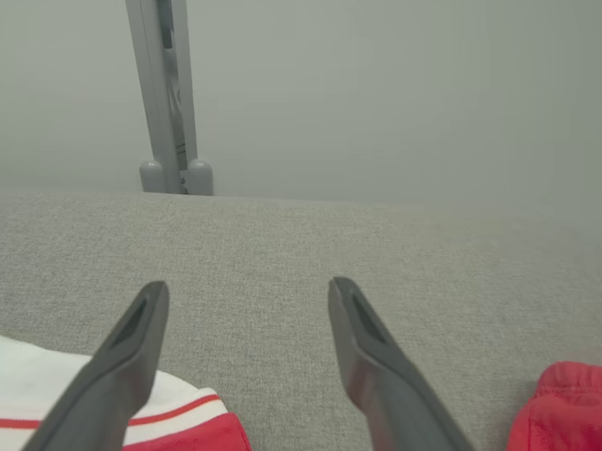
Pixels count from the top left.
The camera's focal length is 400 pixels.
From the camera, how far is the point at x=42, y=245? Its depth is about 259 mm.
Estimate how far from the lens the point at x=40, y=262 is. Its depth is about 244 mm.
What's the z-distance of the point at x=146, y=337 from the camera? Roughly 85 mm from the viewpoint.
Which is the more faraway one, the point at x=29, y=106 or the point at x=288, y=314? The point at x=29, y=106, it's more distant.
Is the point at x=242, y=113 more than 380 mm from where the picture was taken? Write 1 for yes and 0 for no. 1
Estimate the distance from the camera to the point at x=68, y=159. Somewhere near 573 mm.
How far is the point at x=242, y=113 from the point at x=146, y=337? They're about 503 mm apart.
